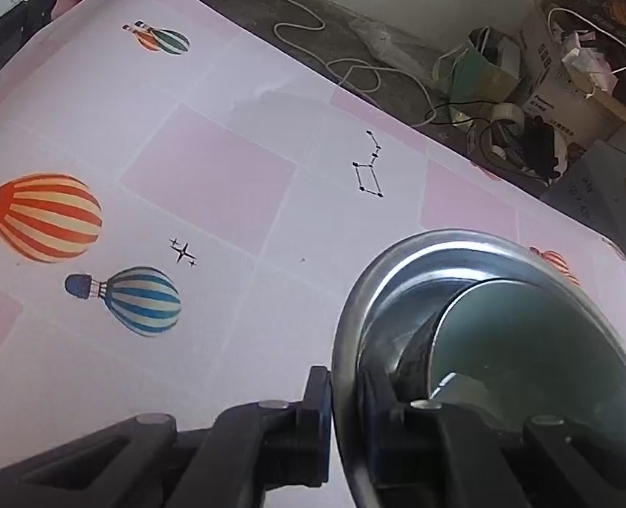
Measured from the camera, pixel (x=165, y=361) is 10.8 inches away.
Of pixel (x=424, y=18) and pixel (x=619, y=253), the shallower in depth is pixel (x=619, y=253).
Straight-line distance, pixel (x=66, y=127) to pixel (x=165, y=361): 6.6 inches.
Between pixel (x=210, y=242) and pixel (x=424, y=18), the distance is 62.8 inches.
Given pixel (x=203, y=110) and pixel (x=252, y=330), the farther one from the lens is pixel (x=203, y=110).
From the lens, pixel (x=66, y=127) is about 12.9 inches away.
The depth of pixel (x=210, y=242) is 13.1 inches.
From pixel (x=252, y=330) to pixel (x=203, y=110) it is 7.1 inches.
